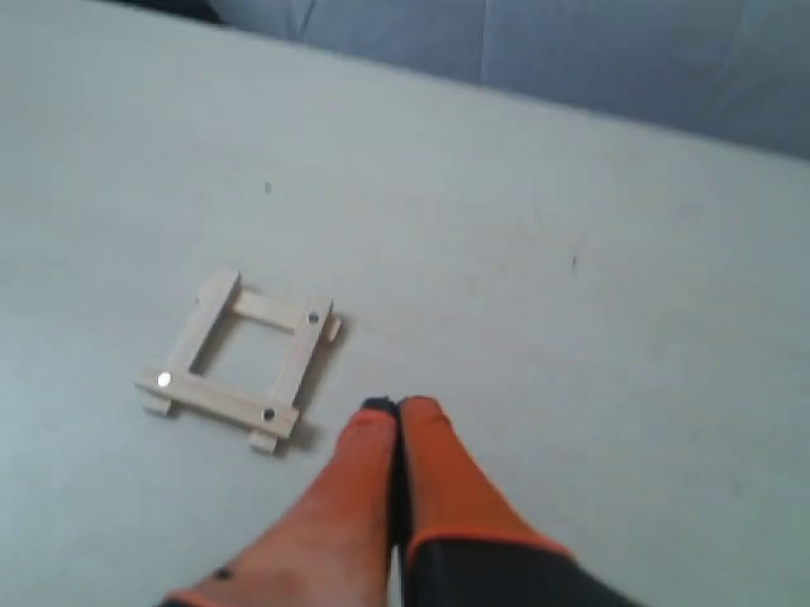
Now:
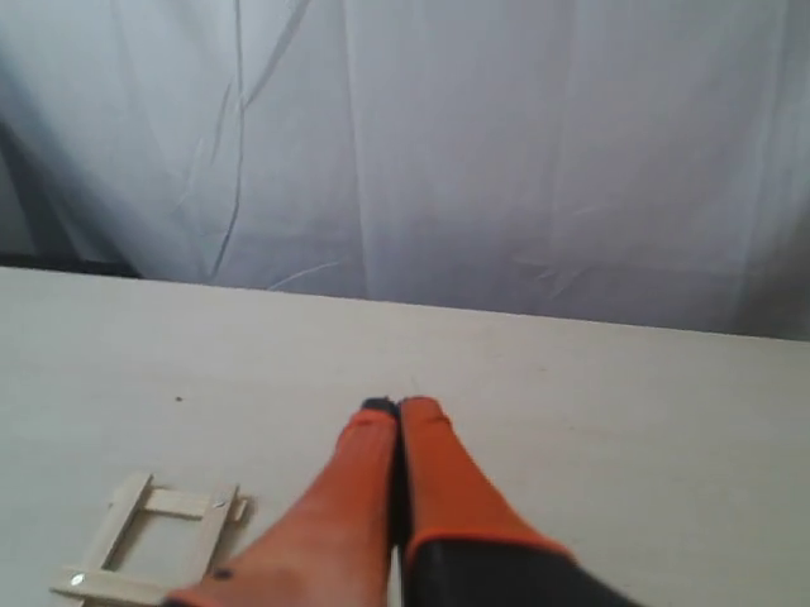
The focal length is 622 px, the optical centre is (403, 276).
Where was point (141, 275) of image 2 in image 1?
[219, 18]
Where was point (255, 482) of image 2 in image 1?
[351, 298]
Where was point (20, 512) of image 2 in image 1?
[102, 294]
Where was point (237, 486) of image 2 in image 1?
[331, 302]
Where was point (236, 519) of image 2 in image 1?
[329, 339]
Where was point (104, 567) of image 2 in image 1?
[192, 368]
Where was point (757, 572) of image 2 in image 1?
out of view
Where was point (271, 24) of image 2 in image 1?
out of view
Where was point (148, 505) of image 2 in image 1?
[237, 307]
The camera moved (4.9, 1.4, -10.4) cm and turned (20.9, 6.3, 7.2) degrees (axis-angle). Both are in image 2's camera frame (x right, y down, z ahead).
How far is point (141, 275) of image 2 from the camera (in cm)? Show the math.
In image 1: (219, 18)
Lens distortion: small
With the camera's turn undone = (219, 18) rotated by (-20.9, -6.3, -7.2) degrees = (141, 281)
Parallax in y = 281 - 275 = 6 px, too small to triangulate
Depth ≈ 99.7 cm
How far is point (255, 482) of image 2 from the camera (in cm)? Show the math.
In image 1: (351, 298)
Lens distortion: small
With the camera's turn undone = (351, 298) rotated by (-20.9, -6.3, -7.2) degrees = (292, 553)
Parallax in y = 553 - 482 = 71 px
Pixels from centre = 553 - 276 = 277 px
Depth = (focal length * move down - pixels from centre * move ahead) / parallax = (622 * 1.4 - 277 * (-10.4)) / 71 = (870.8 - (-2880.8)) / 71 = 3751.6 / 71 = 52.8 cm
